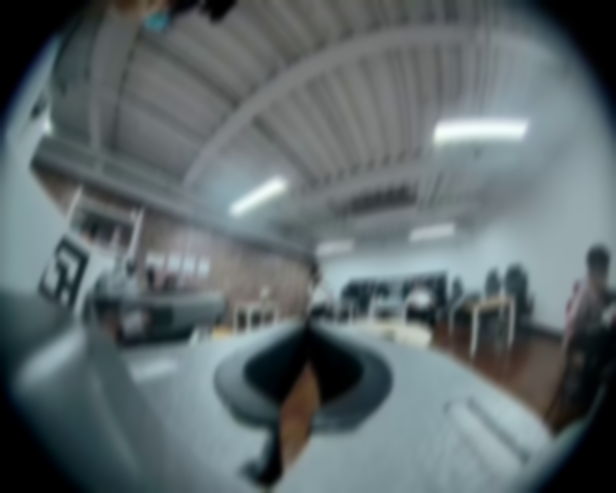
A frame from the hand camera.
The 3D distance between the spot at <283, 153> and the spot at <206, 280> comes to 2.61 meters.
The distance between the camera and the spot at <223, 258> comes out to 2.80 meters.
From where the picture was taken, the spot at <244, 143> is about 1.62 meters away.
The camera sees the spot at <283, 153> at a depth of 1.80 meters.
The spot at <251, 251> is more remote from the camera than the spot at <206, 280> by 1.03 meters.
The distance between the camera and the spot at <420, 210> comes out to 2.97 meters.
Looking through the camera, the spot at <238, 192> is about 2.60 meters away.
